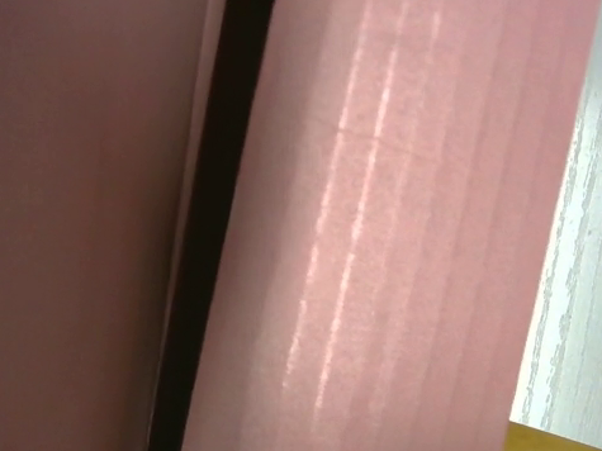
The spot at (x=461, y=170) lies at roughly 55mm from the camera.
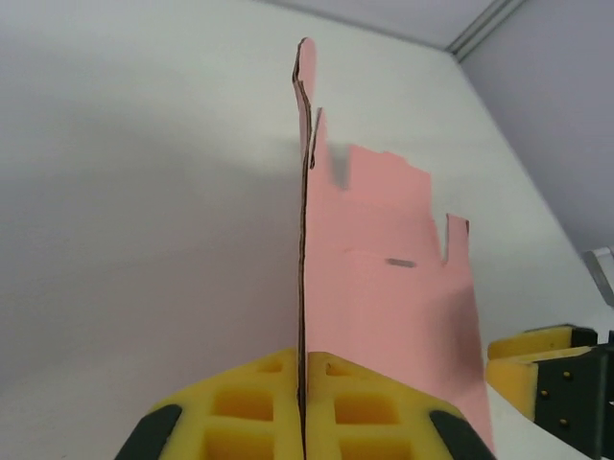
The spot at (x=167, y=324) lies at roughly 209mm from the camera.
